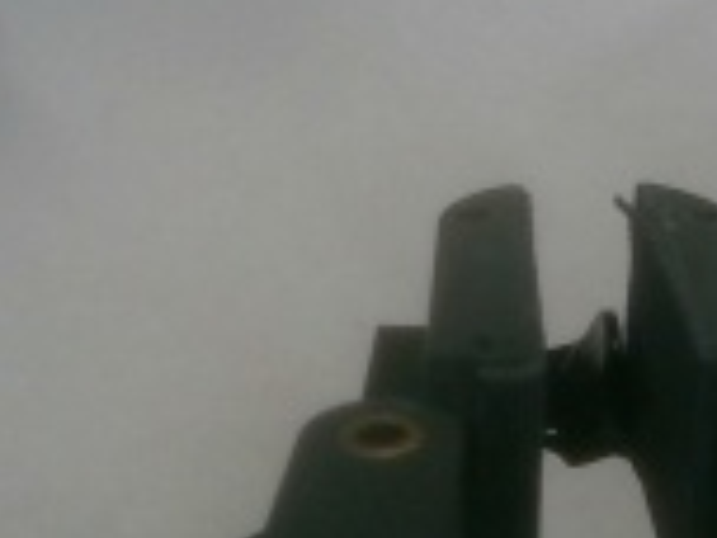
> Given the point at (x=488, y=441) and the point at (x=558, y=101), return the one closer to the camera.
the point at (x=488, y=441)
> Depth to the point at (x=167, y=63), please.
around 8.3 in
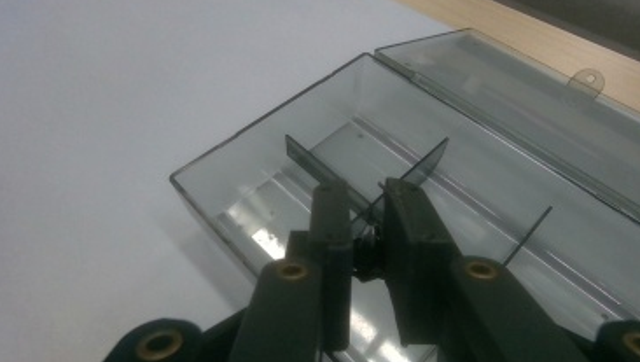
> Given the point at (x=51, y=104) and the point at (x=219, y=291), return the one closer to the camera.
the point at (x=219, y=291)
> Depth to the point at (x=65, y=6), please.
around 12.2 in
